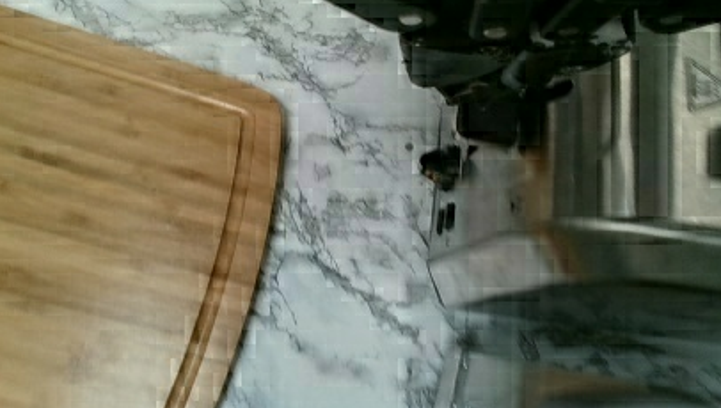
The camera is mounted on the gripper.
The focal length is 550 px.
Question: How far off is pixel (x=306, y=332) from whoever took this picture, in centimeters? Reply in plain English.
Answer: That's 34.4 cm.

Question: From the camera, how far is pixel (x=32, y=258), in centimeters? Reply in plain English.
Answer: It's about 31.0 cm away.

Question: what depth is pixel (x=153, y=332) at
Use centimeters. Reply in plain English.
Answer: 31.2 cm.

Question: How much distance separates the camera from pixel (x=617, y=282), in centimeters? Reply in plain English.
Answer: About 20.0 cm.

